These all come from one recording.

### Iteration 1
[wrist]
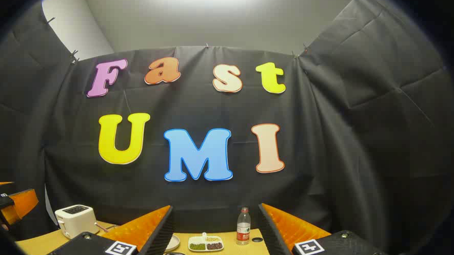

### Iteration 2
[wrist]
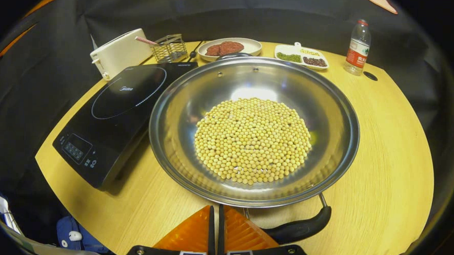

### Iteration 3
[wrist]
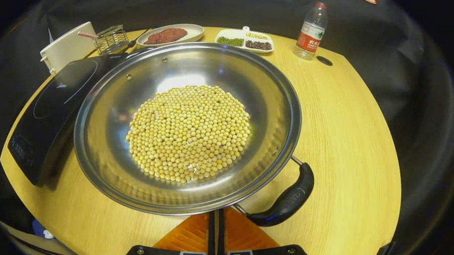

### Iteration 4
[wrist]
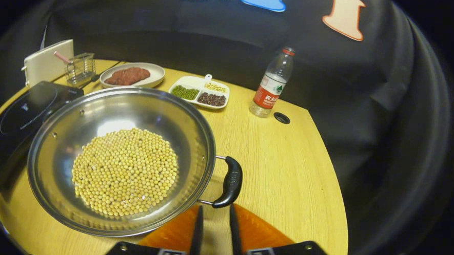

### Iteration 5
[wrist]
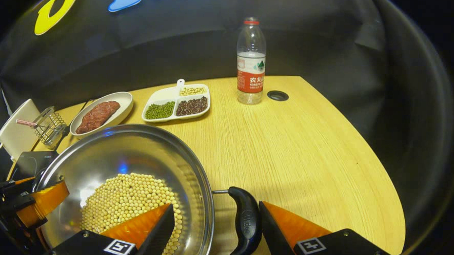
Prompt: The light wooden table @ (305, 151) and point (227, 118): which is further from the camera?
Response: Farther: point (227, 118)

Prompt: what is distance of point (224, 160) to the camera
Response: Maybe 0.244 meters.

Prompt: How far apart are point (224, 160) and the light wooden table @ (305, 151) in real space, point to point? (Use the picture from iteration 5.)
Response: It's about 0.133 meters.

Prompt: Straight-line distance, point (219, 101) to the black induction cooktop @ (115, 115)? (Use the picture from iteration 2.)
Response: About 0.195 meters, straight-line.

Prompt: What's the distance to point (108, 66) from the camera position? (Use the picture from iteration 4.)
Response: Roughly 0.478 meters.

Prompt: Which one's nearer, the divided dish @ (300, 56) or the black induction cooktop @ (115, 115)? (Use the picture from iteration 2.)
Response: The black induction cooktop is closer.

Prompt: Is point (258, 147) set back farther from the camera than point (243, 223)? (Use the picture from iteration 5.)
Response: yep

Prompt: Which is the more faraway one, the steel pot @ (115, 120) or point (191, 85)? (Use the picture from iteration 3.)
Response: Point (191, 85) sits farther back.

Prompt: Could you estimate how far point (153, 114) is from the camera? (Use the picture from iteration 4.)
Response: It's about 0.247 meters away.

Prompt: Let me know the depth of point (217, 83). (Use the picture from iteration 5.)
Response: Estimated at 0.472 meters.

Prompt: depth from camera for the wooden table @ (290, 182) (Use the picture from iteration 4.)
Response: 0.275 meters or so.

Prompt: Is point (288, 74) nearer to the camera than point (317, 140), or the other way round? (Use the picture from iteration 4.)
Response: Point (288, 74), I think.

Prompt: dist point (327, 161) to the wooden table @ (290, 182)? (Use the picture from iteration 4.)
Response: It's about 0.160 meters.

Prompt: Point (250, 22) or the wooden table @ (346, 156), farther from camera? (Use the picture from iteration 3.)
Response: Looks like point (250, 22).

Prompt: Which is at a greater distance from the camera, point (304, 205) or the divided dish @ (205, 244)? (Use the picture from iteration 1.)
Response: point (304, 205)

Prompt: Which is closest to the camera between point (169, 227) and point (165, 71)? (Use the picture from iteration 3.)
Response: Closer: point (169, 227)

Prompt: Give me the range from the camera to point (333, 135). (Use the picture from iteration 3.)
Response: That's 0.241 meters.

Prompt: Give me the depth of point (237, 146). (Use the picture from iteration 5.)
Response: About 0.267 meters.

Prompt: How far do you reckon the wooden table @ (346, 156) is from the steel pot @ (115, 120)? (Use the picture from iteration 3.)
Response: My estimate is 0.355 meters.

